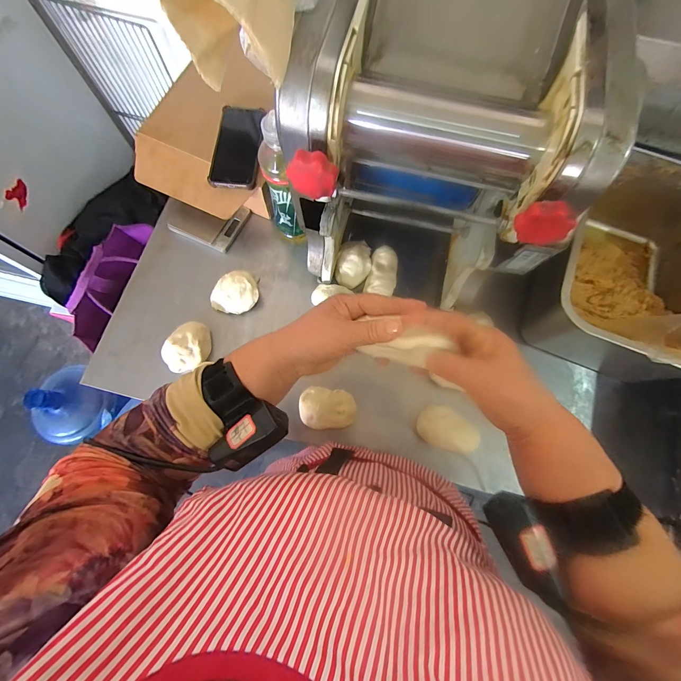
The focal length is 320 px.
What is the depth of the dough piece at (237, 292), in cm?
56.4
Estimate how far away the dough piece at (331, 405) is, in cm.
50.4
